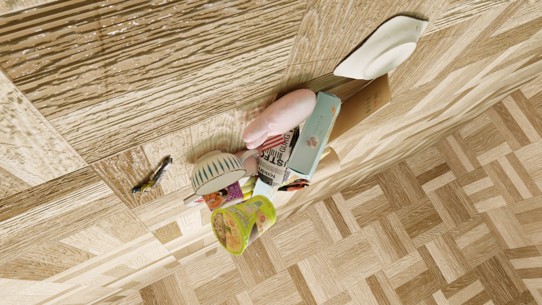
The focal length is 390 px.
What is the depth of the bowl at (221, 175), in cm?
82.1
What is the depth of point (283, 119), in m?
0.705
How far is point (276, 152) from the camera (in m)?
0.822
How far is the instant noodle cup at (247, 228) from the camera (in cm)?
89.0
